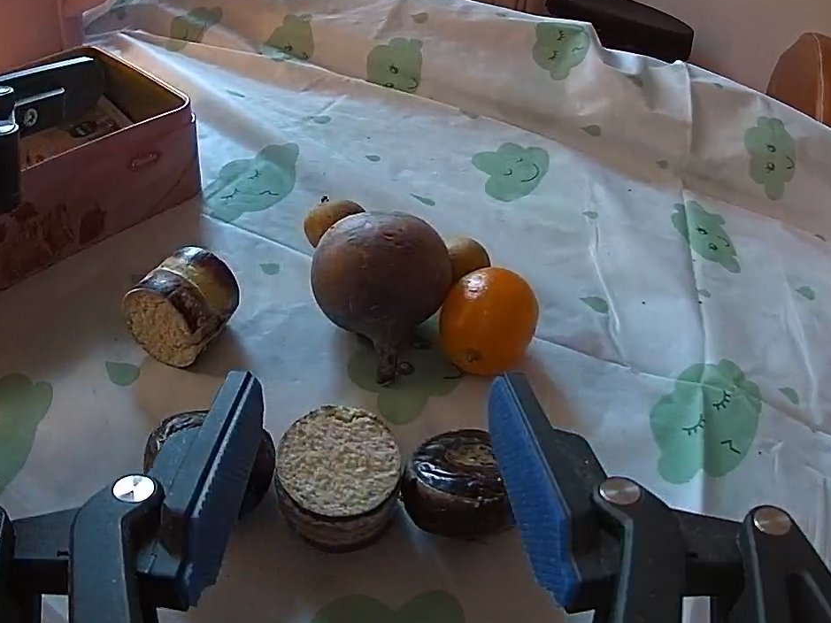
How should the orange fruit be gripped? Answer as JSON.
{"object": "orange fruit", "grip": "around the sides", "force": "gentle", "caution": "smooth and may roll"}
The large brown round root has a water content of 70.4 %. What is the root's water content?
70.4 %
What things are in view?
Eggplant pieces, a beet-like root, an orange fruit, small brown round items, a tin, a patterned tablecloth
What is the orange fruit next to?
The orange fruit is next to a large brown round root vegetable.
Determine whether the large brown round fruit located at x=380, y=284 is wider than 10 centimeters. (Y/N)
N
